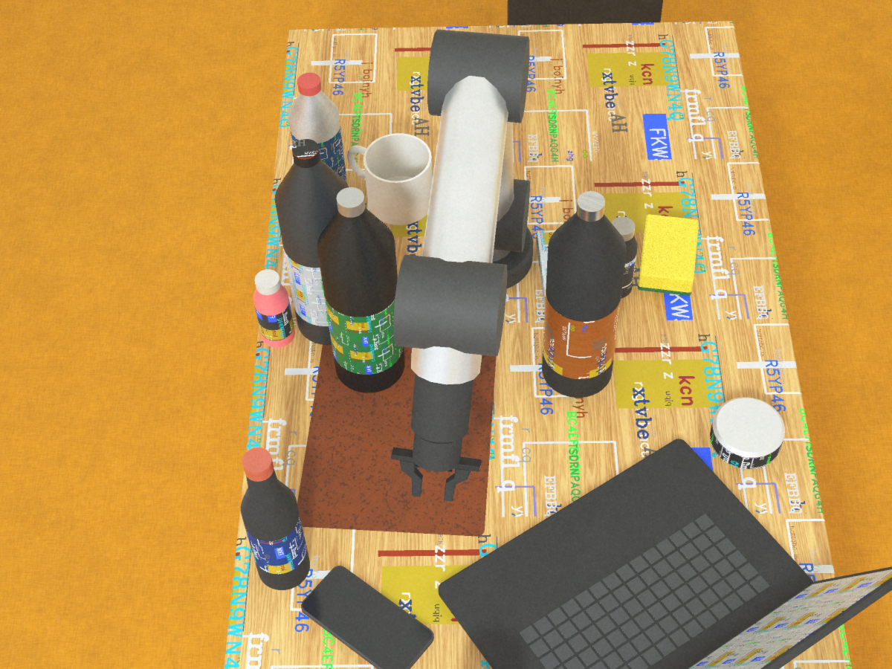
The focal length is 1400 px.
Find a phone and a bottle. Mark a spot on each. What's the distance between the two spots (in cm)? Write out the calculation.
Phone: at (366, 621), depth ≈ 154.8 cm
Bottle: at (583, 300), depth ≈ 157.4 cm
Difference in the image plane ≈ 43.0 cm
Depth difference = 157.4 - 154.8 = 2.6 cm
Total distance = √(difference in the image plane² + depth difference²) = √(43.0² + 2.6²) = 43.1 cm
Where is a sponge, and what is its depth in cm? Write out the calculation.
Pixel: (668, 255)
Opposite edges: (642, 251), (695, 258)
Apparent size = √((695 - 642)² + (258 - 251)²) = 53 px
Real size ≈ 6.8 cm
Distance from the camera = focal length × real size / apparent size = 1400 × 6.8 / 53 = 179.6 cm
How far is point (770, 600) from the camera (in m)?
1.547
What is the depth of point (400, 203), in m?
1.871
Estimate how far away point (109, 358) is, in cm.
261.4
